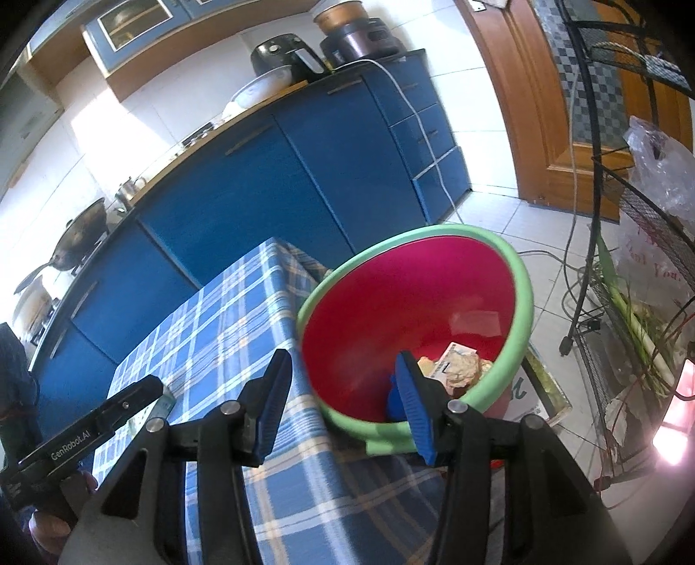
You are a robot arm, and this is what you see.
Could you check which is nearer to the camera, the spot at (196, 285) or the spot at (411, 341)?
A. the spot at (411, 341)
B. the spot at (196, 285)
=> A
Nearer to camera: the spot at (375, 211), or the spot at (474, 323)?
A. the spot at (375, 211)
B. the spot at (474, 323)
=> B
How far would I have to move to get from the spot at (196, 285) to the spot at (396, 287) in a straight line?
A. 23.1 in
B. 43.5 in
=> A
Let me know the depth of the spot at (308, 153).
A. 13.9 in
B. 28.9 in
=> B
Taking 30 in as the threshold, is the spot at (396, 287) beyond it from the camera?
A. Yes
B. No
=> B
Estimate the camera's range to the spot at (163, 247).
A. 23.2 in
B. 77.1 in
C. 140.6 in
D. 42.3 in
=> A
